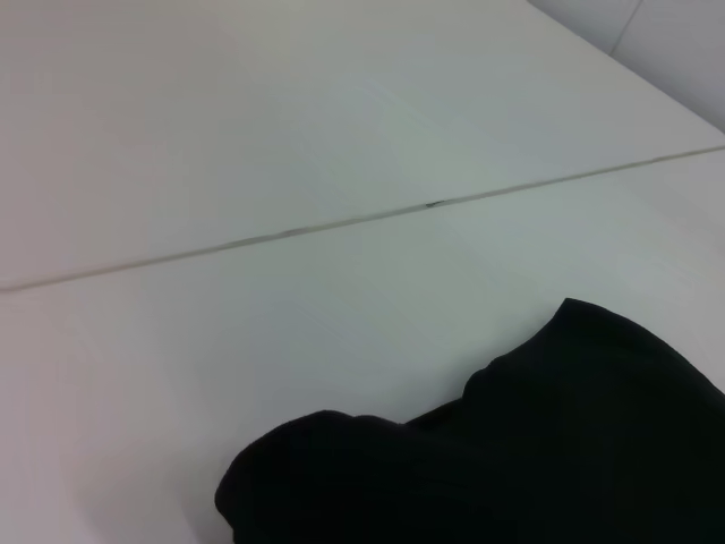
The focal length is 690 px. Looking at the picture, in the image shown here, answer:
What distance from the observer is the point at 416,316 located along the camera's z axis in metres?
0.341

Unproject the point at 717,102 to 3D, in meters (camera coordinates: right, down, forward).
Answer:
(0.389, -0.186, 0.748)

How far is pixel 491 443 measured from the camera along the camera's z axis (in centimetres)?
28.7

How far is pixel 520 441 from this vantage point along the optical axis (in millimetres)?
292

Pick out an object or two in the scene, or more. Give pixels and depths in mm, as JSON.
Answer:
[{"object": "shirt", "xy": [511, 453], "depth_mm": 286}]

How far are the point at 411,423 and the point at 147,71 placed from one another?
0.289 meters

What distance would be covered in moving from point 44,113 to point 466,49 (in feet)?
1.380

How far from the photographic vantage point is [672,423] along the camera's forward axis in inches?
12.71

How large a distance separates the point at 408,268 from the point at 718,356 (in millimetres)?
191

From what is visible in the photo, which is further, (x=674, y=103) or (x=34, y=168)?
(x=674, y=103)

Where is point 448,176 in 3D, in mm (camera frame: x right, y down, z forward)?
(62, -67, 462)

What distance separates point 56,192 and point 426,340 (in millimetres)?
188

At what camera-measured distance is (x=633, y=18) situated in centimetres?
78.9

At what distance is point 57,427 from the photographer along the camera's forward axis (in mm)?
236

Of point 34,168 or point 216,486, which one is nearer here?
point 216,486

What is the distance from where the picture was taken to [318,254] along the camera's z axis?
0.354 metres

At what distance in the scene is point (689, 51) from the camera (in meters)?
0.755

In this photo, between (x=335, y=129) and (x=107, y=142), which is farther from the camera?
(x=335, y=129)
